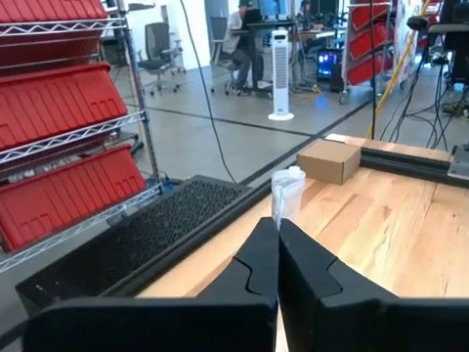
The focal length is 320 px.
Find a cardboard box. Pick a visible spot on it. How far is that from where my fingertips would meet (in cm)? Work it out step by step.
Where the fingertips would meet: pixel (275, 234), depth ~ 11.0 cm
Cardboard box: pixel (328, 160), depth ~ 64.9 cm
Forward = object depth - fingertip depth = 64.9 - 11.0 = 53.9 cm
Right of the fingertips ~ 16.0 cm
Down from the fingertips ~ -5.6 cm
Total distance = sqrt(forward**2 + right**2 + down**2) = sqrt(53.9**2 + 16.0**2 + (-5.6)**2) = 56.5 cm
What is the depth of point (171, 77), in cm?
564.0
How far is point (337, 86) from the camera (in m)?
4.455
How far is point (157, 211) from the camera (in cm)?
88.7
